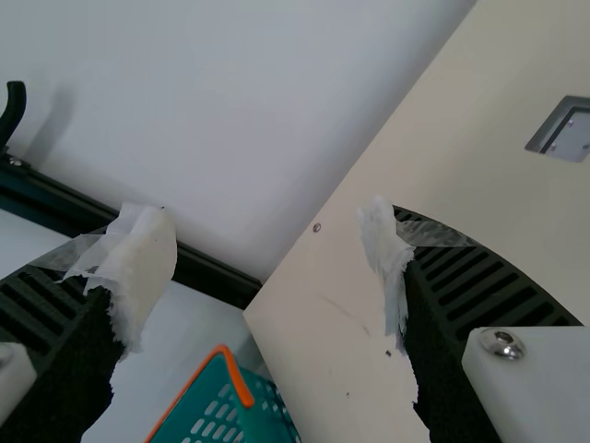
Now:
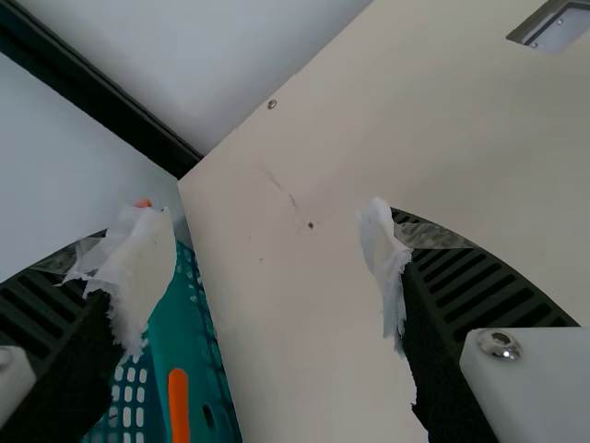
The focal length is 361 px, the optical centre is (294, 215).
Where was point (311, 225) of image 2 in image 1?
[388, 353]
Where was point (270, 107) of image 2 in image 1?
[316, 230]
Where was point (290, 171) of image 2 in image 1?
[352, 295]
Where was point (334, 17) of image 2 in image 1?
[352, 134]
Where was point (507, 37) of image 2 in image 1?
[526, 147]
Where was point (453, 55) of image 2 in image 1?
[478, 166]
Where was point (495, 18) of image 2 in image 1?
[507, 127]
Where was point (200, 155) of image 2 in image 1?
[259, 283]
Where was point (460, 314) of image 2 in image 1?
on the gripper
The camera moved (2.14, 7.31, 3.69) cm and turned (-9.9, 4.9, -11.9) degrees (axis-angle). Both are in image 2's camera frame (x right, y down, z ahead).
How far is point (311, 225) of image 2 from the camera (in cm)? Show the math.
Match in image 1: (388, 353)
Lens distortion: small
Without the rotation = (388, 353) rotated by (9.9, -4.9, 11.9) degrees = (330, 296)
Shift in y = 296 - 225 = 71 px
Pixels from centre = 296 - 215 = 81 px
Depth = (focal length * move down - pixels from centre * move ahead) / shift = (361 * 7.31 - 81 * 3.69) / 71 = (2638.91 - 298.89) / 71 = 2340.02 / 71 = 33.0 cm
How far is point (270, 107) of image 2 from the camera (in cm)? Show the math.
Match in image 1: (316, 230)
Lens distortion: small
Without the rotation = (316, 230) rotated by (9.9, -4.9, 11.9) degrees = (288, 169)
Shift in y = 169 - 107 = 62 px
Pixels from centre = 169 - 215 = -46 px
Depth = (focal length * move down - pixels from centre * move ahead) / shift = (361 * 7.31 - (-46) * 3.69) / 62 = (2638.91 - (-169.74)) / 62 = 2808.65 / 62 = 45.3 cm
